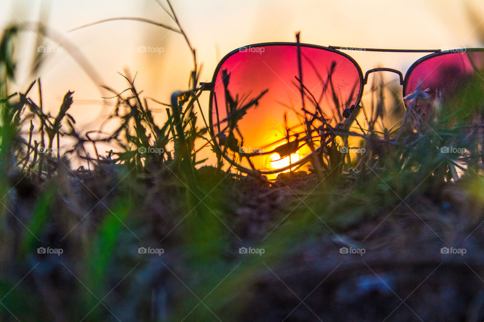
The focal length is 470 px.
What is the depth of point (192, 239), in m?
0.09
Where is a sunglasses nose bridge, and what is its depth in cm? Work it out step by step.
Location: (383, 70)
Endpoints: (364, 74), (403, 74)
Apparent size = 403 - 364 = 39 px
Physical size ≈ 1.6 cm
Distance from the camera = focal length · physical size / apparent size = 470 · 1.6 / 39 = 19.3 cm
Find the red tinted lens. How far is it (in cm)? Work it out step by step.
Location: (279, 101)
Endpoints: (215, 135), (354, 63)
Apparent size = √((354 - 215)² + (135 - 63)²) = 157 px
Physical size ≈ 5.6 cm
Distance from the camera = focal length · physical size / apparent size = 470 · 5.6 / 157 = 16.8 cm
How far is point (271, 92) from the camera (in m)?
0.17
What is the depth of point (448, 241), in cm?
9.1
